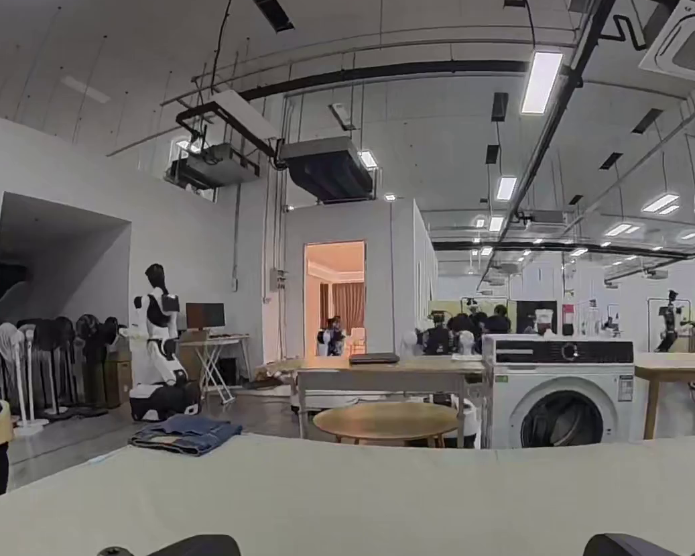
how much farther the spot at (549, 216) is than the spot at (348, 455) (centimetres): 674
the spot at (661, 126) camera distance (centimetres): 580
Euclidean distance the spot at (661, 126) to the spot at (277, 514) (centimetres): 911
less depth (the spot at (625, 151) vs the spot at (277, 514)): spot at (277, 514)
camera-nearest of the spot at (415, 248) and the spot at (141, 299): spot at (141, 299)
